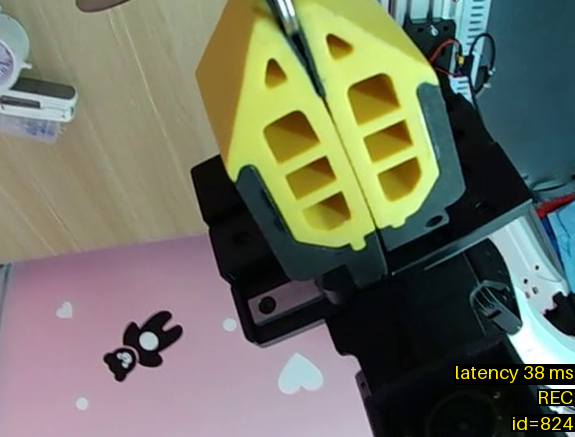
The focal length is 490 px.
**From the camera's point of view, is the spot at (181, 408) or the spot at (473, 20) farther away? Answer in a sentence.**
Of the spot at (473, 20) and the spot at (181, 408), the camera is farther from the spot at (181, 408).

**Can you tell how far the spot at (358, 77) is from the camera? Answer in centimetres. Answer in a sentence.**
Along the camera's viewing axis, the spot at (358, 77) is 9.7 cm out.

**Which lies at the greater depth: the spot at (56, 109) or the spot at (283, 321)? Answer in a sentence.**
As for the spot at (56, 109) and the spot at (283, 321), the farther away is the spot at (56, 109).

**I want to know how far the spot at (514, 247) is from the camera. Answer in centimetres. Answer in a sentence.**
The distance between the lens and the spot at (514, 247) is 44.6 cm.

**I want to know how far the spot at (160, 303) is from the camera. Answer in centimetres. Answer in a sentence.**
The camera's distance to the spot at (160, 303) comes out to 80.5 cm.

